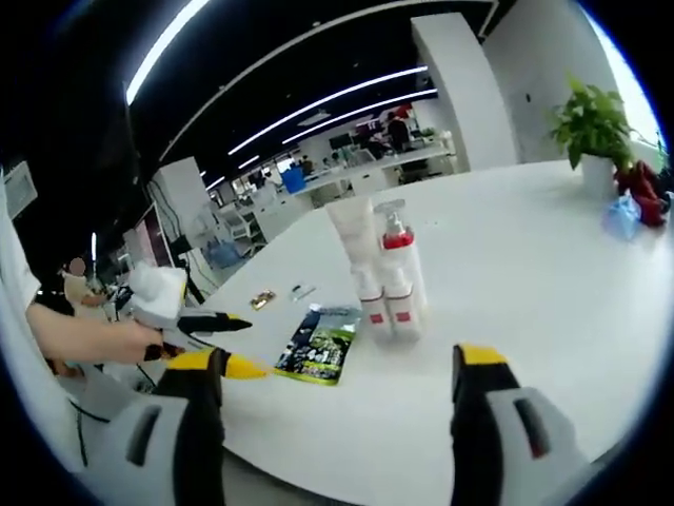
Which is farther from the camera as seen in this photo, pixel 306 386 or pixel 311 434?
pixel 306 386

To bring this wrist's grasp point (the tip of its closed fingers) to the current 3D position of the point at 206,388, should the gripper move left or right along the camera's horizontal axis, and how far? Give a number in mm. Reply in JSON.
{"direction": "left", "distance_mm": 62}

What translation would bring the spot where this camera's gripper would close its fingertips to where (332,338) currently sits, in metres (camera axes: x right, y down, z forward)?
(-0.015, 0.077, 0.189)

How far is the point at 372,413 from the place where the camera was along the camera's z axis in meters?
0.189

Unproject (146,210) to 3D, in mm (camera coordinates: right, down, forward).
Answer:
(-689, -151, 580)

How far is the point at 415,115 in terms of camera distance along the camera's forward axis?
4.595 metres

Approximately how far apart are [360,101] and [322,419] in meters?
6.169

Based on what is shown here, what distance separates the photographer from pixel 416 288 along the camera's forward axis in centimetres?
26.6

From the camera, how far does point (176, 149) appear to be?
3.336 m

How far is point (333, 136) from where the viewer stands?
17.301ft

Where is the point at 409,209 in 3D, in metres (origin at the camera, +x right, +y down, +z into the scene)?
(0.254, -0.146, 0.720)

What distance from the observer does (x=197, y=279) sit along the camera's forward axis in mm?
1852

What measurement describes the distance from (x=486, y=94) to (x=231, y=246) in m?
4.318

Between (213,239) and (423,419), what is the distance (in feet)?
14.796

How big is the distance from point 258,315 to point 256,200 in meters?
3.027

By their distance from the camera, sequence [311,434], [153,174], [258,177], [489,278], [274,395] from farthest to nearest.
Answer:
[258,177], [153,174], [489,278], [274,395], [311,434]

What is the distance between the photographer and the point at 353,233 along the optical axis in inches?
10.59

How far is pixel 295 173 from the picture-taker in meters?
2.896

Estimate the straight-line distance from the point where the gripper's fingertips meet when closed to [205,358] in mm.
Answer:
86

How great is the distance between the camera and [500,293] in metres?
0.255

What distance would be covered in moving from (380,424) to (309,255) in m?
0.533

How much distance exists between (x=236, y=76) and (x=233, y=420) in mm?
3432

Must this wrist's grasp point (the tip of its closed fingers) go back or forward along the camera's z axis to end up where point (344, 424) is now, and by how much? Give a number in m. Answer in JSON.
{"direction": "forward", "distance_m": 0.059}

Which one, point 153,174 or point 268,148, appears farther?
point 268,148

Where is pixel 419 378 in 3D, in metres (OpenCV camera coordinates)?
(0.096, 0.144, 0.207)

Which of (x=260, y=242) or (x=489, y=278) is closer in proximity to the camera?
(x=489, y=278)

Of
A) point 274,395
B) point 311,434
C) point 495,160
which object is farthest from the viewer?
point 495,160
